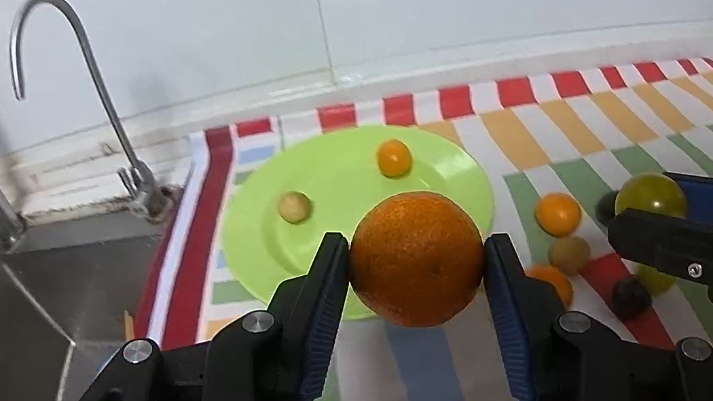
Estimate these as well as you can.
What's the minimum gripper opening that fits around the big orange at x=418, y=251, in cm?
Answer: 3.8 centimetres
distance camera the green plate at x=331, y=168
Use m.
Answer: 0.384 metres
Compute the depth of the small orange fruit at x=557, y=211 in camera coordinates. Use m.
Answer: 0.291 metres
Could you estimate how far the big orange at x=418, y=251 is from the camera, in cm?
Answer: 10.8 centimetres
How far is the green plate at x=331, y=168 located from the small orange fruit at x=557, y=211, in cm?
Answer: 20.7 centimetres
